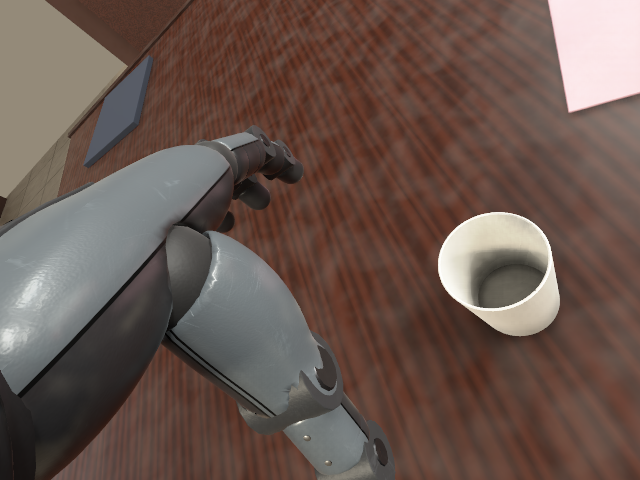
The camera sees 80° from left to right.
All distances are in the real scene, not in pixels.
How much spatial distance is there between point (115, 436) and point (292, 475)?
0.34 metres

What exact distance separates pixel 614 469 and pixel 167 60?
1390mm

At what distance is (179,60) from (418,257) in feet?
3.51

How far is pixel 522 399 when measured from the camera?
30.2 centimetres

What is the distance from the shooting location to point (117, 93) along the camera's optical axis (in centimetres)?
133.6

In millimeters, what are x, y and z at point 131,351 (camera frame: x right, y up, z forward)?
(-32, -19, 65)

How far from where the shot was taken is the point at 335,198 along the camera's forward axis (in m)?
0.52

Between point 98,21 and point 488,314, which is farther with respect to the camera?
point 98,21

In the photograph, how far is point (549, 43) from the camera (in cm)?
42.5

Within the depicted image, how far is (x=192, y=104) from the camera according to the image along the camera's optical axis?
94.7 centimetres

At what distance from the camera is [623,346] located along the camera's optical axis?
0.917 ft

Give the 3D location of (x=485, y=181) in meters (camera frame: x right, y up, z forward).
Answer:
(0.173, 0.061, 0.399)

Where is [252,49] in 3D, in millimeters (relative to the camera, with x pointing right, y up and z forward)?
(-155, 439, 878)

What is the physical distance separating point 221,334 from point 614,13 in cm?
51.3

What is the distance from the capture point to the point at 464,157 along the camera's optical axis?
42.6 centimetres

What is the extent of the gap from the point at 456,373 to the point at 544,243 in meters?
0.14

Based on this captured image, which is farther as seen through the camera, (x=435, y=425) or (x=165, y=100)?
(x=165, y=100)

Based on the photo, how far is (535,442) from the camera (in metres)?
0.29

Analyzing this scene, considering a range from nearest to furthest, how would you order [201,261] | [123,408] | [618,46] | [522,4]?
[201,261] < [618,46] < [522,4] < [123,408]

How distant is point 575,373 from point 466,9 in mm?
480

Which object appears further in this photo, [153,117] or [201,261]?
[153,117]

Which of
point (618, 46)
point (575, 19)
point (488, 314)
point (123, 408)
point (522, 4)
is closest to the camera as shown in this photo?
point (488, 314)

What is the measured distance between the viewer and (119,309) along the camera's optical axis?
6.4 cm
